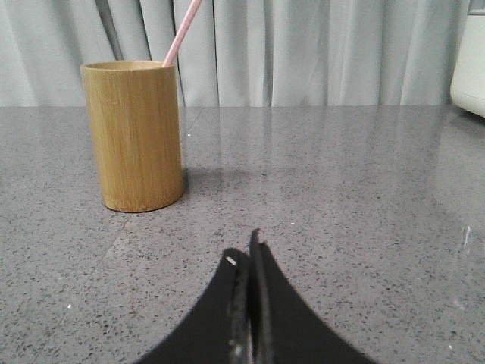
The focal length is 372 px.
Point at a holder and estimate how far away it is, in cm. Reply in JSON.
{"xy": [135, 135], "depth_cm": 32.2}
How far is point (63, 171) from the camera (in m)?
0.452
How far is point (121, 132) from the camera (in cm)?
31.9
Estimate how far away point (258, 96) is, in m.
0.761
